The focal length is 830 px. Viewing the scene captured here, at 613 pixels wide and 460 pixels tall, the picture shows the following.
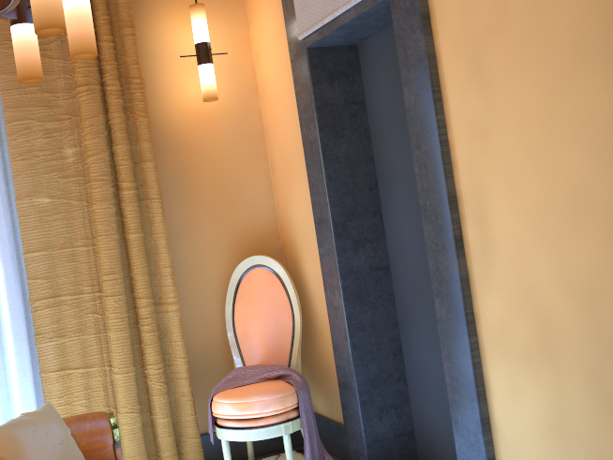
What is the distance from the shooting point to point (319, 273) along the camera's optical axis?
14.7 ft

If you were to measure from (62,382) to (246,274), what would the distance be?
3.76ft

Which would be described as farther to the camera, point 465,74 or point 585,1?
point 465,74

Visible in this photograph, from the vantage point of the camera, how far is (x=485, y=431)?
3191 mm

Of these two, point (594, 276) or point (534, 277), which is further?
point (534, 277)

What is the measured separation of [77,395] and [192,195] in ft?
4.14

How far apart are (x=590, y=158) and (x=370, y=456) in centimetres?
222

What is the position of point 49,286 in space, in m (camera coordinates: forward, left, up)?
(4.24, 1.33, -0.29)

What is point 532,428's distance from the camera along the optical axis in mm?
2966

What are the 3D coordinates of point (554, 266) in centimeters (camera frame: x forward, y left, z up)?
(273, -80, -12)

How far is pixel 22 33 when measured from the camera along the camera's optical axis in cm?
285

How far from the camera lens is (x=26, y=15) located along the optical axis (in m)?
2.86

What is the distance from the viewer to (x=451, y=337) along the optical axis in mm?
3292

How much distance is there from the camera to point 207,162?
4.75 metres

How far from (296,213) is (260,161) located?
0.44m

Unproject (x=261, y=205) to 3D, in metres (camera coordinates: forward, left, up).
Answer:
(4.87, 0.26, 0.14)

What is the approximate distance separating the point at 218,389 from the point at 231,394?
0.52 feet

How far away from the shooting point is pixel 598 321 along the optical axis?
2587 millimetres

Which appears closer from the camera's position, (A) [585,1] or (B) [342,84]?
(A) [585,1]

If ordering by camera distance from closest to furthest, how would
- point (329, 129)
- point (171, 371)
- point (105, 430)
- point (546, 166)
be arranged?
1. point (546, 166)
2. point (105, 430)
3. point (329, 129)
4. point (171, 371)

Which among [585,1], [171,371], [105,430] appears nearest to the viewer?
[585,1]

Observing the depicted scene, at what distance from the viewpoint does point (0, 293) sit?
4176 millimetres

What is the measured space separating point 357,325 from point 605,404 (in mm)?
1708
